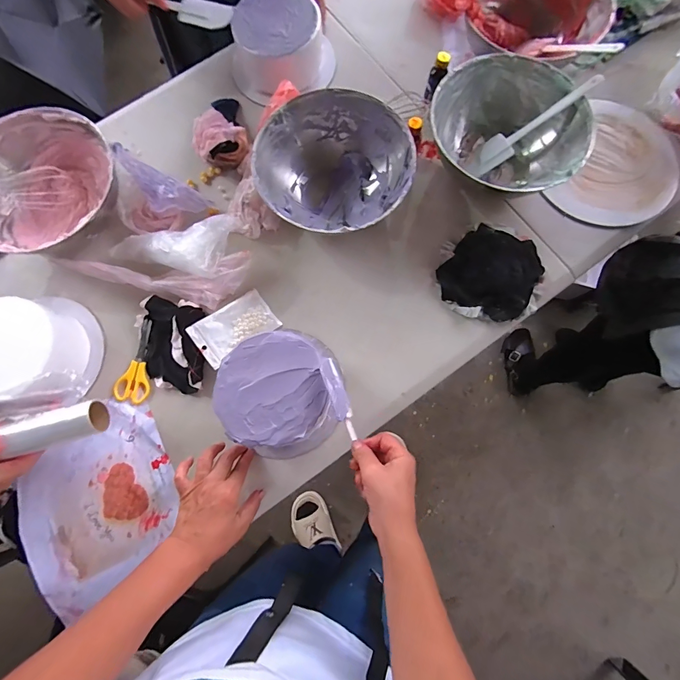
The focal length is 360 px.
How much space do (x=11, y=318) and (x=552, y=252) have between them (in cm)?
85.1

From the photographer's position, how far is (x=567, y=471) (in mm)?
1278

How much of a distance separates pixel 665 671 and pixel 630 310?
124.2 centimetres

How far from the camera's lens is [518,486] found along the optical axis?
127.0 cm

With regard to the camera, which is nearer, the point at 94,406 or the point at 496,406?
the point at 94,406

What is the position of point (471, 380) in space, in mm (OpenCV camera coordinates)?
(486, 151, 1350)

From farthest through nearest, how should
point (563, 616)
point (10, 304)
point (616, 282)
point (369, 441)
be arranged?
point (563, 616), point (616, 282), point (10, 304), point (369, 441)

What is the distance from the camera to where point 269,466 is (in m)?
0.557

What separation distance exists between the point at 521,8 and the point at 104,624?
3.774ft

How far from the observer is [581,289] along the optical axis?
135.5 centimetres

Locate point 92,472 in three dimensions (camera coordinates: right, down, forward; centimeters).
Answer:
(-37.1, 19.8, 54.6)

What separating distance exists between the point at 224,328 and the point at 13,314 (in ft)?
0.979

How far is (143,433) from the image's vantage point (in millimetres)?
575

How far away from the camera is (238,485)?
1.621ft

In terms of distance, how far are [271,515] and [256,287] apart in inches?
35.32

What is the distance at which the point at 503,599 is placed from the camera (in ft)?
3.972

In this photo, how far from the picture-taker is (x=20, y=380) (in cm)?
51.6

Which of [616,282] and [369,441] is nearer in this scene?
[369,441]

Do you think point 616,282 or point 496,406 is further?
point 496,406

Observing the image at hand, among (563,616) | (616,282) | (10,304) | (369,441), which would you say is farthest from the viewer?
(563,616)

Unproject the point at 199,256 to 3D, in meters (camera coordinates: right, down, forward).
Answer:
(-0.215, -0.128, 0.558)

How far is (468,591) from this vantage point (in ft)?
4.062

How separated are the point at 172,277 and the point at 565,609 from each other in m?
1.523
